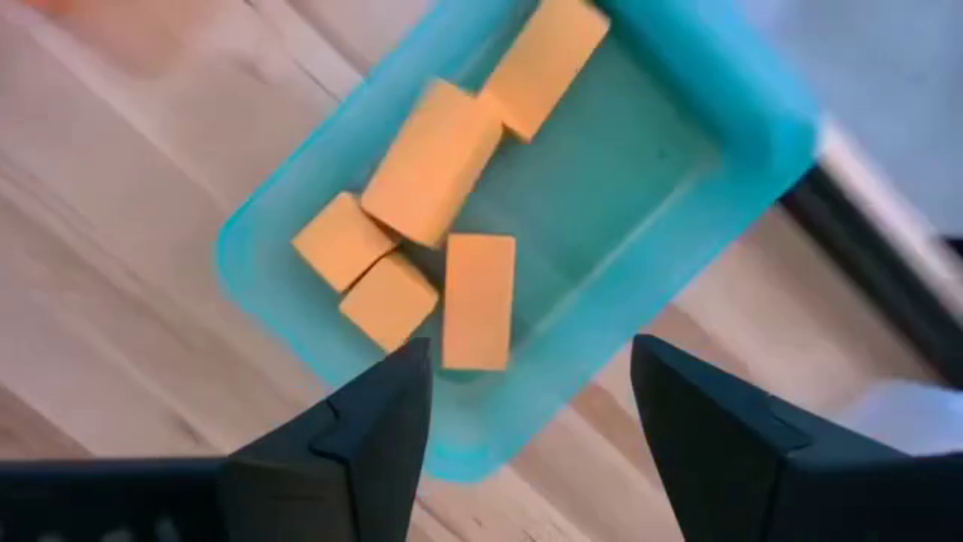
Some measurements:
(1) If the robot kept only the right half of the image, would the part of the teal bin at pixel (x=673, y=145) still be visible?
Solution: yes
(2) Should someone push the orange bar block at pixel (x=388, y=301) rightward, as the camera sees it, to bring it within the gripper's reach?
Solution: yes
